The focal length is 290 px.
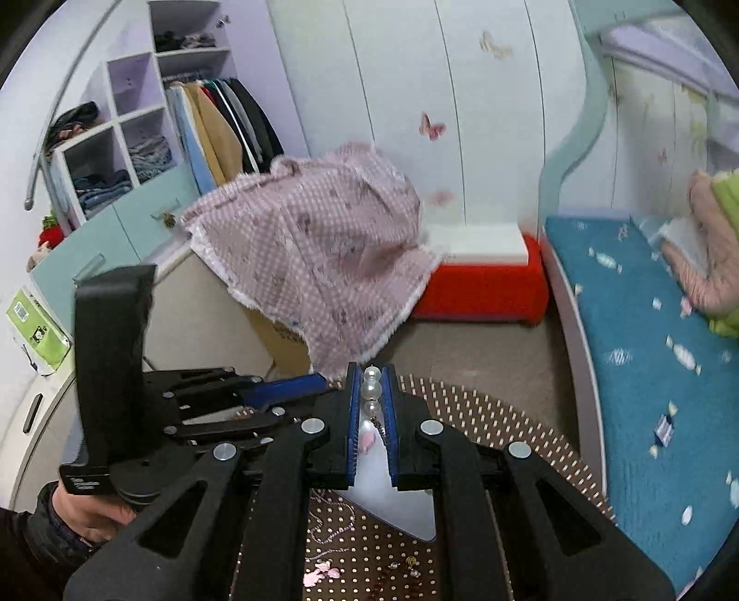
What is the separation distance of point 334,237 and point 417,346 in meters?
0.693

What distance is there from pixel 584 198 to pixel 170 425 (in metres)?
1.552

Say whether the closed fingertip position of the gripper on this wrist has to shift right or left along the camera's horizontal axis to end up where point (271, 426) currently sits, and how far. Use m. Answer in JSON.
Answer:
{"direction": "left", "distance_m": 0.049}

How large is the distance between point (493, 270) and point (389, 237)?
0.443 metres

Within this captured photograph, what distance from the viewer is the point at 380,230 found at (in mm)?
1012

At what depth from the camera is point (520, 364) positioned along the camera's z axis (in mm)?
1086

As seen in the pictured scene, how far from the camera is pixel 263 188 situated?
90.0cm

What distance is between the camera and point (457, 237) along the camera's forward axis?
1.250 metres

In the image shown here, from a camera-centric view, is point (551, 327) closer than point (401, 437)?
No

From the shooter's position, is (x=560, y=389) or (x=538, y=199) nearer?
(x=560, y=389)

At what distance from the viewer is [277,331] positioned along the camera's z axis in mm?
1110

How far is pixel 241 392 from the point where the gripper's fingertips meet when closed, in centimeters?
9.0

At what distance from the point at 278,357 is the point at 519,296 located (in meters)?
1.122

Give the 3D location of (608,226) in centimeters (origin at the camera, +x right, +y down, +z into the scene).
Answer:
(113.3, -35.4, 96.4)

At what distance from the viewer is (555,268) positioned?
972 mm

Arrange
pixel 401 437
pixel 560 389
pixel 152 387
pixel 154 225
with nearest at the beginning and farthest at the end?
pixel 401 437 → pixel 152 387 → pixel 154 225 → pixel 560 389

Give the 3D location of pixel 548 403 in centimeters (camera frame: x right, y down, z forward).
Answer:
(70.8, 40.1, 91.0)

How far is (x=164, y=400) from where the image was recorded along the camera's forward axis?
0.403 ft

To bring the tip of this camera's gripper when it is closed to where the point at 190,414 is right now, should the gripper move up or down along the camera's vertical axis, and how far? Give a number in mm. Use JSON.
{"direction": "down", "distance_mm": 28}

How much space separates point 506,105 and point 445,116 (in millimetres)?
286

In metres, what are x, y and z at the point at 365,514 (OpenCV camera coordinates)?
(-0.004, 0.214, 0.229)

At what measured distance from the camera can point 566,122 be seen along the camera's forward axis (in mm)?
840

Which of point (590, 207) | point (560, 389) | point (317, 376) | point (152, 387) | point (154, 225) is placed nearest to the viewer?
point (152, 387)

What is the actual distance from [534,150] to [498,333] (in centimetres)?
87.7

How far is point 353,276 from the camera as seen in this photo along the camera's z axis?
1.011 meters

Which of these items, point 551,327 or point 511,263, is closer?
point 511,263

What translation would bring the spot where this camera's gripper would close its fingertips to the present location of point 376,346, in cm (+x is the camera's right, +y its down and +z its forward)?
(2.6, 12.7, 89.8)
